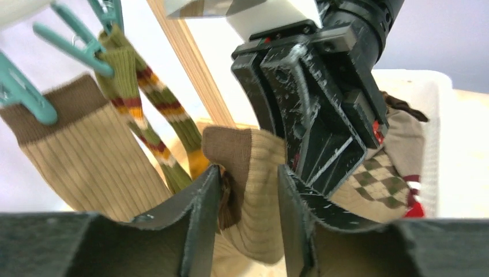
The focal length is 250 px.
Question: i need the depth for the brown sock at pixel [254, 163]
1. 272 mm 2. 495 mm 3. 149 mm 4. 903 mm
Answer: 3.

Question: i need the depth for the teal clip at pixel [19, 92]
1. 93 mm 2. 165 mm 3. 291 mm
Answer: 2.

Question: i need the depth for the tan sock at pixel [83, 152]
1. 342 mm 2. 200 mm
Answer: 2.

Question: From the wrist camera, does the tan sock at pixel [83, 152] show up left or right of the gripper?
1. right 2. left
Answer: 2.

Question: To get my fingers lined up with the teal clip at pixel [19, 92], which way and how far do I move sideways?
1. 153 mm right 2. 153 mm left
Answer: 2.

